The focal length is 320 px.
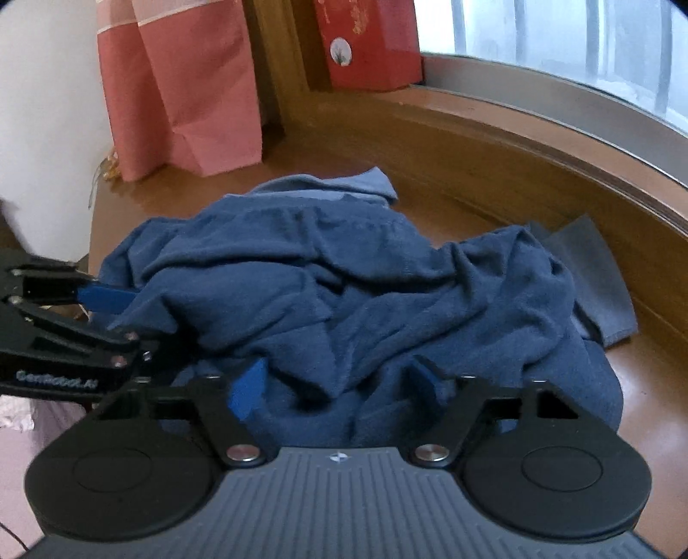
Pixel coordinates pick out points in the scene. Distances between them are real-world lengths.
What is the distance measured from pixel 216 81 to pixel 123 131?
191 millimetres

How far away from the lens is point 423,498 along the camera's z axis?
0.138 feet

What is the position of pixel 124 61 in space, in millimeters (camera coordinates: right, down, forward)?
(-330, -337, 316)

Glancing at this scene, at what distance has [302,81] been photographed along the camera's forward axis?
38.6 centimetres

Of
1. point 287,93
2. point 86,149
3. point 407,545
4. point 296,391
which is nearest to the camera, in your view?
point 407,545

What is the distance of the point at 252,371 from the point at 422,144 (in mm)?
278

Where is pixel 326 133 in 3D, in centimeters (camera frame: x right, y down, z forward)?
(-1.9, -20.4, 41.1)

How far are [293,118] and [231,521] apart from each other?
20.08 inches

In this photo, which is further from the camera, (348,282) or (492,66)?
(492,66)

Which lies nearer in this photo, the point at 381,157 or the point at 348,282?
the point at 348,282

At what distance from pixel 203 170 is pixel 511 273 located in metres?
0.456

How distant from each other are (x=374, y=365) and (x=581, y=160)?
0.215 metres

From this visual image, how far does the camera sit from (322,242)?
183mm

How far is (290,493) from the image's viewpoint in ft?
0.144

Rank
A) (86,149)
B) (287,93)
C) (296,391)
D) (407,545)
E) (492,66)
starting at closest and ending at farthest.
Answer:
(407,545)
(296,391)
(492,66)
(287,93)
(86,149)

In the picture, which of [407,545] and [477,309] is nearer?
[407,545]

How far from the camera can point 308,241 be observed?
0.182m

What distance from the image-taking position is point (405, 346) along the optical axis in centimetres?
15.6

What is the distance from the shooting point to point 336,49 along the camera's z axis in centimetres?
33.5

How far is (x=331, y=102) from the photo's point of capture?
369mm

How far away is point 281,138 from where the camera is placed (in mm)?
504

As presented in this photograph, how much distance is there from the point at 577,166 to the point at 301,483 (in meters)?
0.261

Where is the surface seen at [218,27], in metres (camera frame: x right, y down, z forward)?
(-0.174, -0.364, 0.325)
